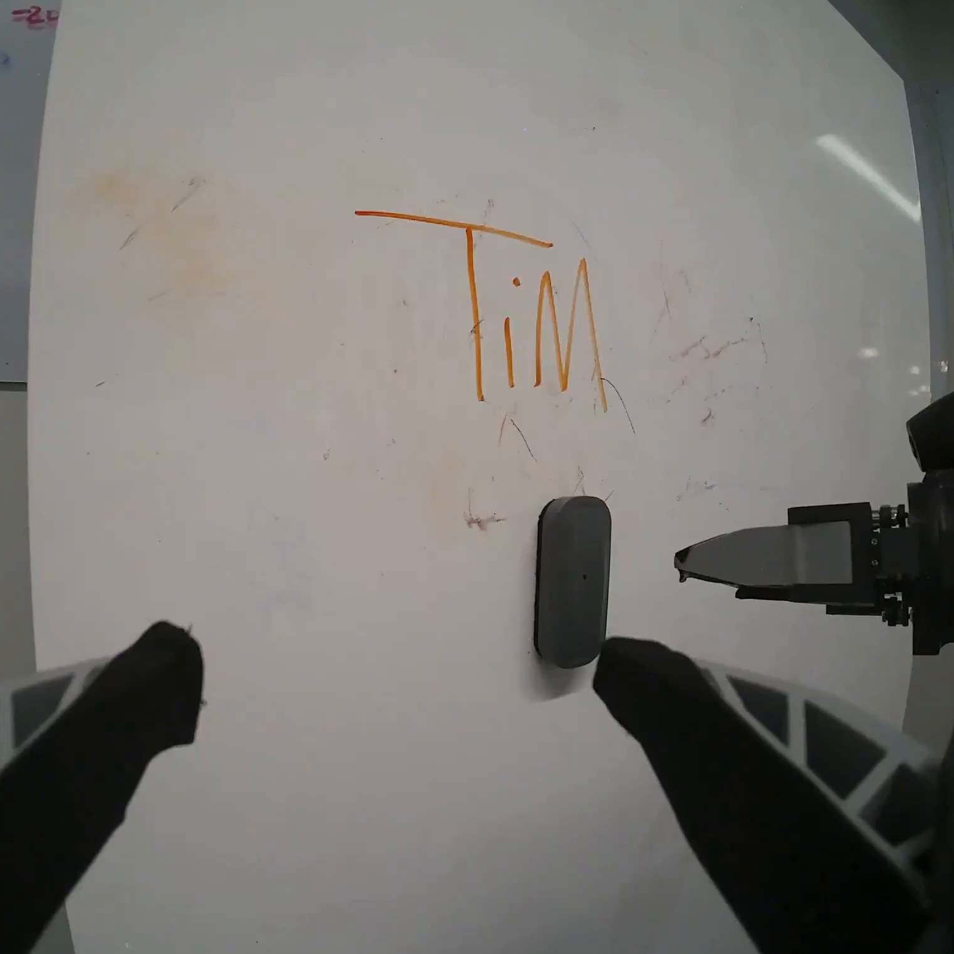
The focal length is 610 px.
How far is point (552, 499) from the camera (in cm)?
45.1
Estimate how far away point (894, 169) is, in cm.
77.5
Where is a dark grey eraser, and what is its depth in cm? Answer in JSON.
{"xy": [571, 536], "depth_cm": 43.1}
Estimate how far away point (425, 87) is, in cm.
37.6
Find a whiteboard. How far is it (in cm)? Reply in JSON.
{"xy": [409, 882], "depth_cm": 40.5}
